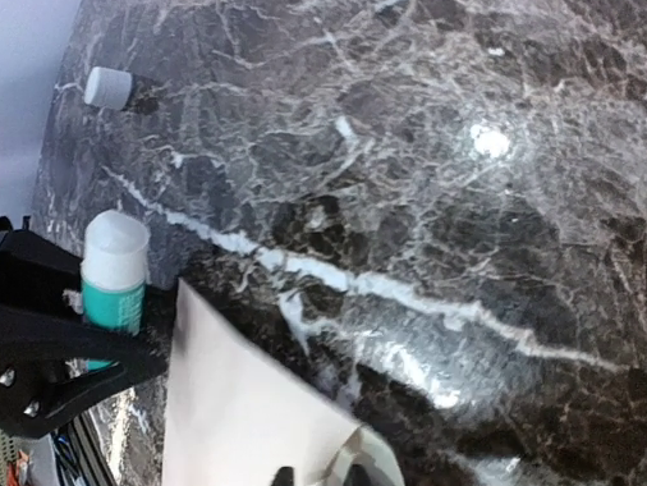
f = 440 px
When the surface at column 92, row 132 and the surface at column 239, row 197 are compared by camera distance, the farther is the surface at column 92, row 132.
In this image, the depth of the surface at column 280, row 395 is roughly 127 millimetres.
The surface at column 609, row 234 is at a depth of 70 millimetres.
The surface at column 280, row 395 and the surface at column 239, row 197 are 67 millimetres apart.
distance from the surface at column 365, row 148 to the surface at column 609, row 234 is roughly 63 millimetres
